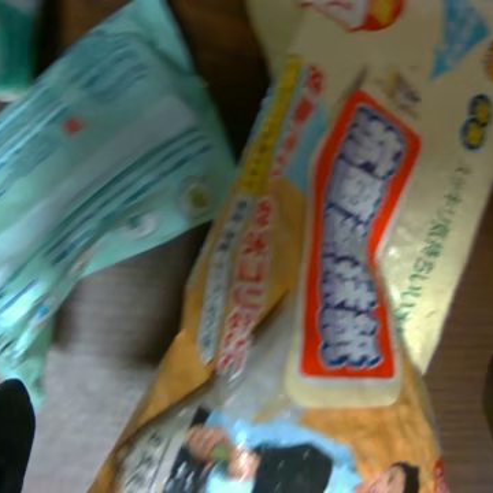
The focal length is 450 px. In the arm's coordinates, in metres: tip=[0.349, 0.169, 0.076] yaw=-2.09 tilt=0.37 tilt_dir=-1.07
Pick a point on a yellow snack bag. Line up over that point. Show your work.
Yellow snack bag: pixel (284, 410)
Spot straight below the gripper: (230, 379)
Error right in the picture ≈ 0.014 m
Error up in the picture ≈ -0.010 m
Picture right, in the arm's axes = (cos(yaw), sin(yaw)) = (cos(-2.09), sin(-2.09)) = (-0.496, -0.868)
Picture up, in the arm's axes = (-sin(yaw), cos(yaw)) = (0.868, -0.496)
Move = error right × picture right + error up × picture up = 0.014 × (-0.496, -0.868) + (-0.010) × (0.868, -0.496) = (-0.016, -0.007) m
New position = tip + move = (0.349, 0.169) + (-0.016, -0.007) = (0.333, 0.162) m
Distance to move = √((-0.016)² + (-0.007)²) = 0.017 m
Lined up to begin with (within 0.02 m)? 0.017 < 0.02, so yes
